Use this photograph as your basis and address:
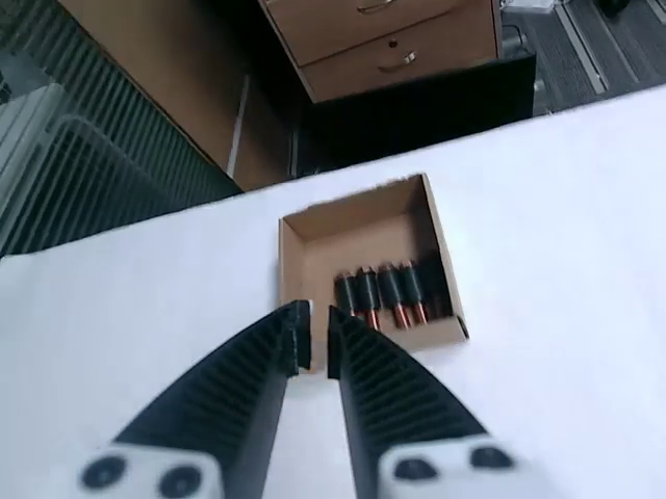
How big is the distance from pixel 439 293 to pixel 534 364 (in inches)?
3.54

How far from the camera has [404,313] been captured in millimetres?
409

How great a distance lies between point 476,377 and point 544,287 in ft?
0.30

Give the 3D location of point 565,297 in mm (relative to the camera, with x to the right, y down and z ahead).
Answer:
(184, 42, 369)

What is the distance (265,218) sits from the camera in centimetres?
54.0

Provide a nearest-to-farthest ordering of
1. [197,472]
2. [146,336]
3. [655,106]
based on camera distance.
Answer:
[197,472]
[655,106]
[146,336]

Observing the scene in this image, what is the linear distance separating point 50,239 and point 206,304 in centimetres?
48.0

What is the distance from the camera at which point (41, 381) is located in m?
0.57

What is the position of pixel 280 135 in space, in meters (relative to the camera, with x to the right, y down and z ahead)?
(-0.140, -0.310, 1.350)

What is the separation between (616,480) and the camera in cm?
30.4

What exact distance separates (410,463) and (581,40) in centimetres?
132.7

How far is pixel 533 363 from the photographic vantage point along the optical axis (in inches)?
14.06

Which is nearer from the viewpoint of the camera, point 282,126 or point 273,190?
point 273,190

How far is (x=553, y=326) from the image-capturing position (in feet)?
1.19

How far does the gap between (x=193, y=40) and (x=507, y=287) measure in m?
0.91

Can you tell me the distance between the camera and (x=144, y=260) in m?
0.59

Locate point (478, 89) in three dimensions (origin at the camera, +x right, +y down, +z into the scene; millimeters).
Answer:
(288, -298, 914)

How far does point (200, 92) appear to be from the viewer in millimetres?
1022

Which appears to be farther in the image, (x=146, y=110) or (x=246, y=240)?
(x=146, y=110)

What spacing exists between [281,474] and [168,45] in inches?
33.79

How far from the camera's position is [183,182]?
41.06 inches

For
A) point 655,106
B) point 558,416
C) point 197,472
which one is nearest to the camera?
point 197,472

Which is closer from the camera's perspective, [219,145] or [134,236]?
[134,236]
